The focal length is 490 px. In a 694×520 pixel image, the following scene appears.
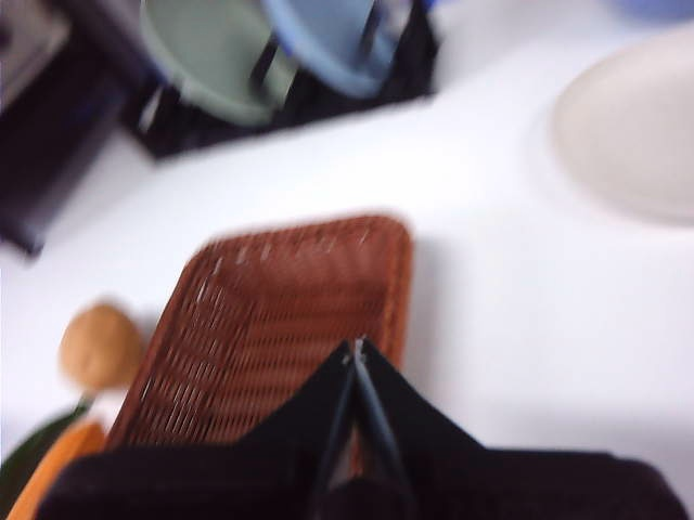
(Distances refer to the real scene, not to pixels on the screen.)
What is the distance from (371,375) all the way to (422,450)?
0.103 ft

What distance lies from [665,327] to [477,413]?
12.2 cm

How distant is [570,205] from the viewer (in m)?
0.373

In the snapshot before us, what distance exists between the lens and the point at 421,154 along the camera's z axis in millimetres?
481

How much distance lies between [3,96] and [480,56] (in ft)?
1.998

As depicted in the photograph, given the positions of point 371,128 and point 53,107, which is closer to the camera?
point 371,128

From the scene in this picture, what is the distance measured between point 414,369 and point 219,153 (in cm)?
43.2

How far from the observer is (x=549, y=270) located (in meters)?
0.347

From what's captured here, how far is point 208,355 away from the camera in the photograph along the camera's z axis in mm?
374

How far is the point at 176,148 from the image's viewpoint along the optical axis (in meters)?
0.661

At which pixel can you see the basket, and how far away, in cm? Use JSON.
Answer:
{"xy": [282, 325], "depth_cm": 39.1}

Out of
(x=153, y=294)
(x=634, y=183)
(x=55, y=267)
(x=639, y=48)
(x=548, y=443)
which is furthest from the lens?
(x=55, y=267)

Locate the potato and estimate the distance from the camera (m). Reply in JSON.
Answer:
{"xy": [100, 347], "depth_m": 0.383}

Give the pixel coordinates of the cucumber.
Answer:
(34, 462)

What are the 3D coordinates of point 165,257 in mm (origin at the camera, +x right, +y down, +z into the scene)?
(-211, -1, 543)

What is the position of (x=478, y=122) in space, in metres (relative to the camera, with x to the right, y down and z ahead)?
(0.119, -0.132, 0.475)

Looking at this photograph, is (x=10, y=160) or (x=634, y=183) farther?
(x=10, y=160)

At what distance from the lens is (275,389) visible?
0.357 metres

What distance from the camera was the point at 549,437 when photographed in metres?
0.282

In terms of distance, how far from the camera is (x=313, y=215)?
48.9 centimetres
